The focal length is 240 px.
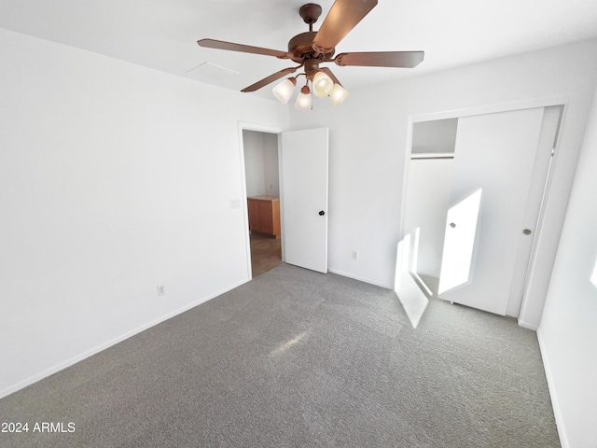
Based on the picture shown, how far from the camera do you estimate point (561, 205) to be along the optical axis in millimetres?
1957

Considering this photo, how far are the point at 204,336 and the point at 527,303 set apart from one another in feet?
9.78

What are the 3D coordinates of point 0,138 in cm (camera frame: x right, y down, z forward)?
(-189, -54, 151)

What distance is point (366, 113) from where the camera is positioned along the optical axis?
9.04 ft

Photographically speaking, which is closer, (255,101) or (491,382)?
(491,382)

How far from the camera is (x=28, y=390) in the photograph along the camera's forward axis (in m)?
1.69

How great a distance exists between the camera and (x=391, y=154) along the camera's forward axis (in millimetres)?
2670

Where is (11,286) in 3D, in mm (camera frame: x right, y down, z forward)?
(-1958, 423, 1632)

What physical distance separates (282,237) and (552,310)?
3.03 meters

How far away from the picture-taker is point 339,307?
8.57 feet

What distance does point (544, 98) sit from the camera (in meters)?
1.90

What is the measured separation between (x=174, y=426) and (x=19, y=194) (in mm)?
1812

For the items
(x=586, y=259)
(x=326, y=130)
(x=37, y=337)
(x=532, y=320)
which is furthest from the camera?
(x=326, y=130)

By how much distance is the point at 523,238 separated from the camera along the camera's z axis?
2.19 metres

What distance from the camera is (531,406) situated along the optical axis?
1509 mm

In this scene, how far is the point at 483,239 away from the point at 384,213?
98cm

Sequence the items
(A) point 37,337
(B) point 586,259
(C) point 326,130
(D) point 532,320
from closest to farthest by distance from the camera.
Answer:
(B) point 586,259
(A) point 37,337
(D) point 532,320
(C) point 326,130

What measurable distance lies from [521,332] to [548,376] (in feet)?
1.82

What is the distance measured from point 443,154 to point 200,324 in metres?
3.42

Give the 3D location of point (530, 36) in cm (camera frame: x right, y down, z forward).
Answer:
(163, -131, 168)

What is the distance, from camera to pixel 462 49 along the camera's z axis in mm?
1856

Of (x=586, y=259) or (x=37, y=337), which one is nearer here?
(x=586, y=259)

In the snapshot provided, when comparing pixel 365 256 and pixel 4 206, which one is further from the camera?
pixel 365 256
